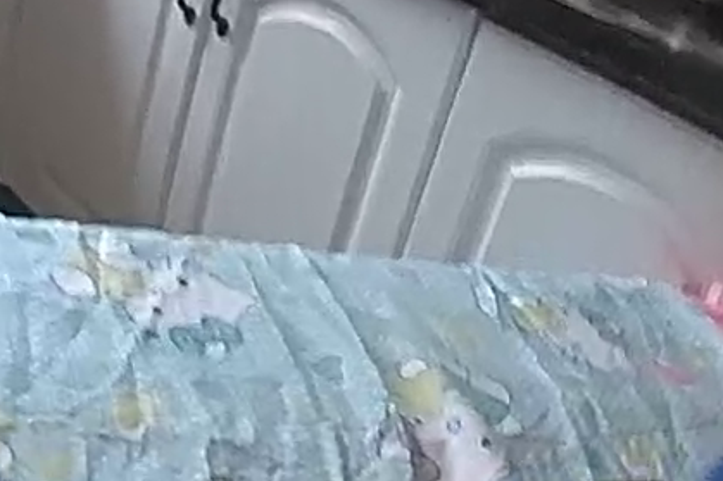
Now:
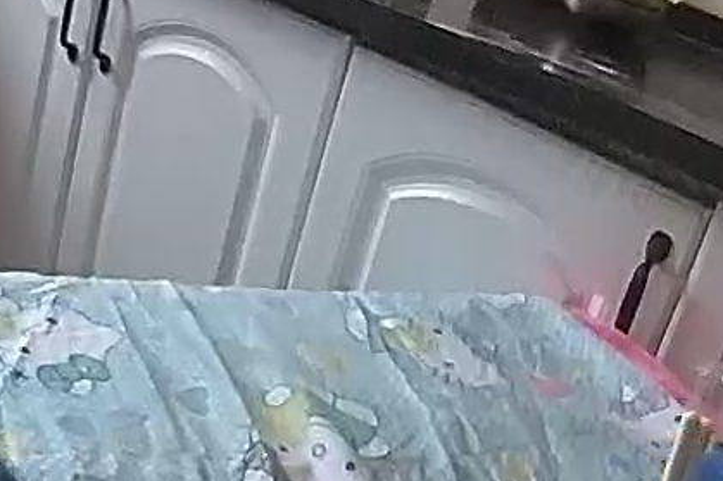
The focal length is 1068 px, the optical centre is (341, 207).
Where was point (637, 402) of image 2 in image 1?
out of view
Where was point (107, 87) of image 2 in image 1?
[224, 50]
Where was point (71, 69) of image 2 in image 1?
[187, 32]
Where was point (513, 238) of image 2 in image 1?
[634, 221]
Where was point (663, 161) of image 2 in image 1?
out of view
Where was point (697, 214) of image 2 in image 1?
out of view
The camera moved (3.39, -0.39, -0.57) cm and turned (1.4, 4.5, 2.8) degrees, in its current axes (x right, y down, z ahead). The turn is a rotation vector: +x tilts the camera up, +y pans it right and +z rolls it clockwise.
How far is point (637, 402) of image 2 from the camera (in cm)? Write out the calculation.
Match in image 1: out of view, so can't triangulate
Estimated depth ≈ 72.4 cm
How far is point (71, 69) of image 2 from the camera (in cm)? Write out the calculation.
Match in image 1: (187, 32)
Lens distortion: too large to triangulate
Estimated depth ≈ 132.8 cm
